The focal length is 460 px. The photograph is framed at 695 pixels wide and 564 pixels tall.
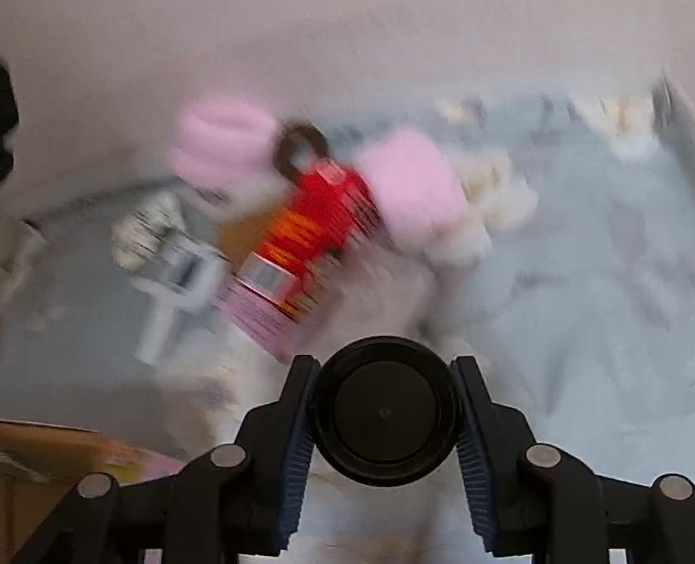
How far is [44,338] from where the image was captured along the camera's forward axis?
362 mm

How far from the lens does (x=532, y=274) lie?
0.27m

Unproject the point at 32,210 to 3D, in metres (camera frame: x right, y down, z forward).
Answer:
(-0.358, -0.071, 0.419)

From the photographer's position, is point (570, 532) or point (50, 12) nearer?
point (570, 532)

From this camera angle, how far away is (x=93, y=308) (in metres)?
0.36

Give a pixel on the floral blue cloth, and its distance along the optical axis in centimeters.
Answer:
(626, 328), 23.6 centimeters

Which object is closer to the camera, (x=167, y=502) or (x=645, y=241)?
(x=167, y=502)

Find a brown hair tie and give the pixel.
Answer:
(301,147)

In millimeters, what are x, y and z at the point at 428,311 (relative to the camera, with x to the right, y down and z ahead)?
(49, 19, 275)

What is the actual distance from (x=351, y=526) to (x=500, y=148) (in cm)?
27.5

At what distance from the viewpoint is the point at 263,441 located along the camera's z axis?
8.9cm

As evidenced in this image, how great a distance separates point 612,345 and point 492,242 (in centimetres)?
10.3

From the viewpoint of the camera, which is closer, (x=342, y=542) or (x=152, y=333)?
(x=342, y=542)

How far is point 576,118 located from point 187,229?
325 mm

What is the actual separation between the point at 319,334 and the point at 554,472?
0.22 metres

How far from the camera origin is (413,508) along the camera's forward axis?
9.05 inches

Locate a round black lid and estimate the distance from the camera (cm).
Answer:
(382, 420), 10.8 cm

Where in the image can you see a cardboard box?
[6,453]

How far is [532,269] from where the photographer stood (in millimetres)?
272

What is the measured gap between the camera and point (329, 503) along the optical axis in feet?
0.80

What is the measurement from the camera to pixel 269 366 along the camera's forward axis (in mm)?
292
